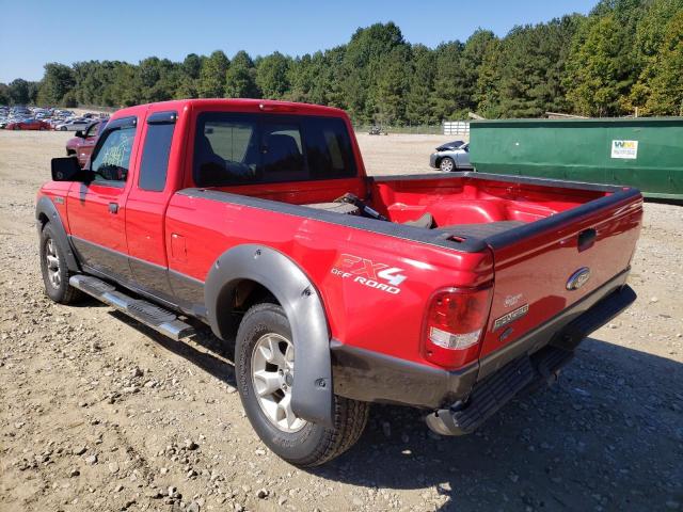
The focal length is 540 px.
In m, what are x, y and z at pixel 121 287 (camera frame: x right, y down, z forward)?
(-1.99, 0.28, 4.86)

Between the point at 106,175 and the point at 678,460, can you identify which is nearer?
the point at 678,460

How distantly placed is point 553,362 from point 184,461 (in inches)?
84.3

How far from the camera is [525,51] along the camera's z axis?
2484 inches

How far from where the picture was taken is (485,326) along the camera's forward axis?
2.21m

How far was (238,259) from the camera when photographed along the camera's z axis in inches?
116

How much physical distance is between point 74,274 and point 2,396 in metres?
1.80

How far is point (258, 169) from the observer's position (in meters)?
3.95

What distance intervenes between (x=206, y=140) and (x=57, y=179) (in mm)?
1791

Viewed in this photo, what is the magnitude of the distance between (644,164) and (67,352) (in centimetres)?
1147

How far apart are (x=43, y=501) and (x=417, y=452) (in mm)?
1997

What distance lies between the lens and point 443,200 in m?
4.68

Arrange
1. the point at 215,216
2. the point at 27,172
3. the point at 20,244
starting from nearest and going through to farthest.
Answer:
the point at 215,216 → the point at 20,244 → the point at 27,172

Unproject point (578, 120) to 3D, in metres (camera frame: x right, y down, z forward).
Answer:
(5.54, -3.17, 12.55)

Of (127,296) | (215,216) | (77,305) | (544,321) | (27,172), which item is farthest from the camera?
(27,172)

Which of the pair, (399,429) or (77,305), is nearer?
(399,429)

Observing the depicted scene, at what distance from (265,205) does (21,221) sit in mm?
8766

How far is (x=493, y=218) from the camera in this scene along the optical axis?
4.25 metres

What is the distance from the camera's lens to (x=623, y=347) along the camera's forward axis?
4.46m

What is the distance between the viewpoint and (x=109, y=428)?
10.9 ft

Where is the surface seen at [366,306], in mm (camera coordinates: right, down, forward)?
(109, 220, 2336)

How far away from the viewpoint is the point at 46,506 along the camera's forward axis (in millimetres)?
2680

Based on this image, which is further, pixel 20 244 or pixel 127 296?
pixel 20 244
